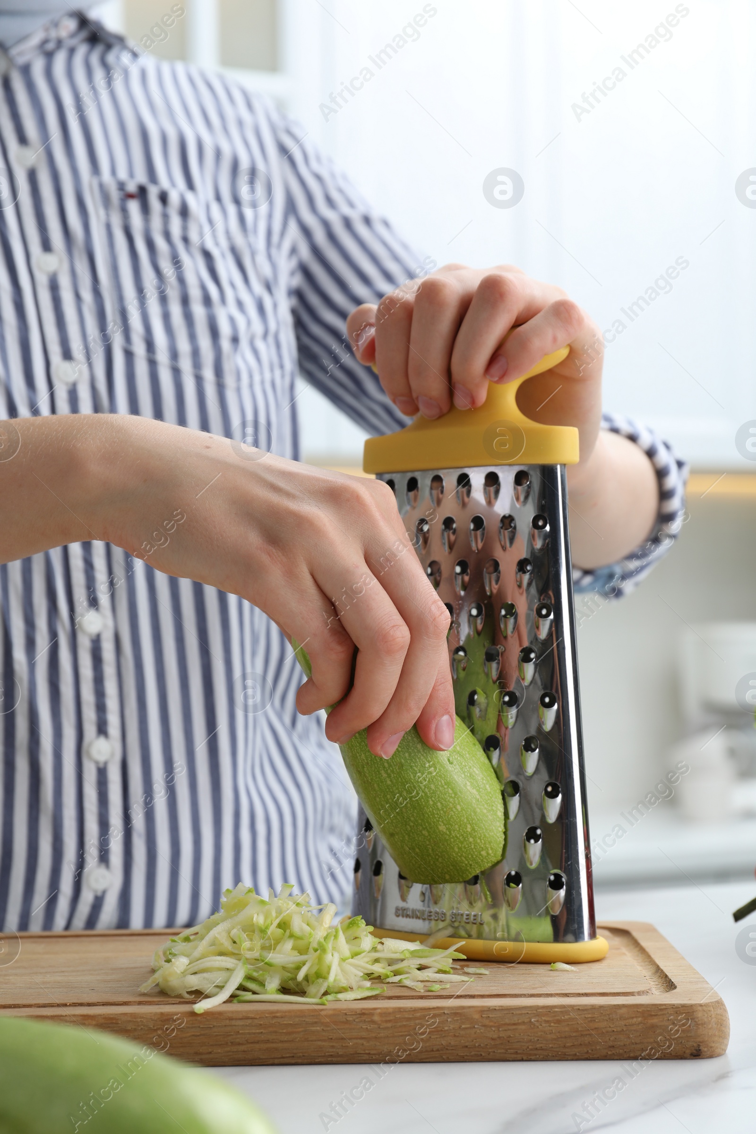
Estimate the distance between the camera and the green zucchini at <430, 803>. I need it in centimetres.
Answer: about 55.2 cm
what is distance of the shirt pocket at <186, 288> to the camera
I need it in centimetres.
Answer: about 78.4 cm
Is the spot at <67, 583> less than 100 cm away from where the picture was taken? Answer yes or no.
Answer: yes
